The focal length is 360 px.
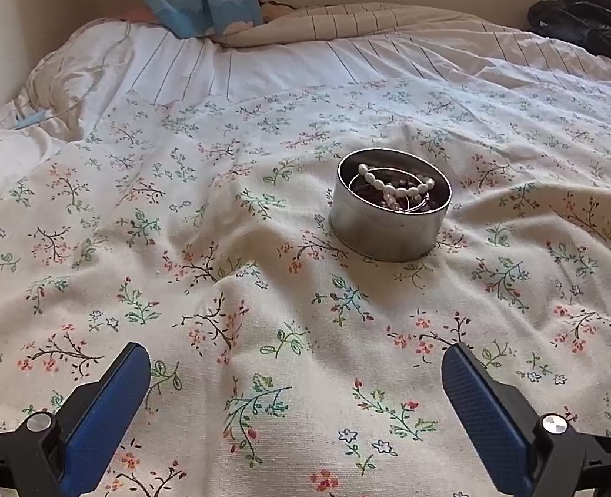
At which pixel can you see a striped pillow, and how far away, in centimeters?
(356, 21), 80.1 centimeters

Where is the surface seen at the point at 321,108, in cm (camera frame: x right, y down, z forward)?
(2.4, -20.7, 50.9)

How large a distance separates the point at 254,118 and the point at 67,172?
0.271 m

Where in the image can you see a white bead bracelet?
(394, 183)

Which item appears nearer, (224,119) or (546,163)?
(546,163)

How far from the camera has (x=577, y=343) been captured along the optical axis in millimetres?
186

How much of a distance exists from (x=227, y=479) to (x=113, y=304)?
0.173 metres

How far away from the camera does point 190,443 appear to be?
173 millimetres

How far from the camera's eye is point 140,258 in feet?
0.984

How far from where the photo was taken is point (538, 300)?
230 millimetres

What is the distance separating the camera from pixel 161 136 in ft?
1.679

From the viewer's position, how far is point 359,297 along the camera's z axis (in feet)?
0.806

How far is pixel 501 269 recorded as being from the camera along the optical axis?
0.254 m

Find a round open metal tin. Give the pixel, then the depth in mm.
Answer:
[391, 227], 266 mm

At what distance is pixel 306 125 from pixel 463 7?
92.1 centimetres

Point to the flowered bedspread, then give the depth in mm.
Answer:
(238,333), 217 mm

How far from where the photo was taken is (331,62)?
68.8 centimetres

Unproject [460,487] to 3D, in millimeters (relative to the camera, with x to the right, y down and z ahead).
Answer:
(74, 112, 132)

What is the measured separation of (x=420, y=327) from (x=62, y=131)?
0.613m

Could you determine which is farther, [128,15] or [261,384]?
[128,15]

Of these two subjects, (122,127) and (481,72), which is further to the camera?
(481,72)
